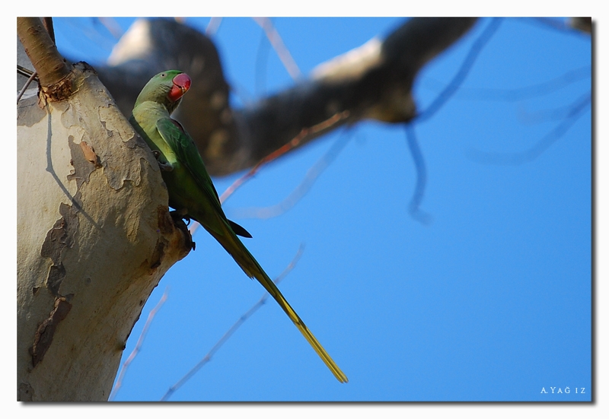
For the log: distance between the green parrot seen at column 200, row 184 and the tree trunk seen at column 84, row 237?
26.1 cm

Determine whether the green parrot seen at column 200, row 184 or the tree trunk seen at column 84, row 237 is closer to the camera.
the tree trunk

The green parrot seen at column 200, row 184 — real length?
56.0 cm

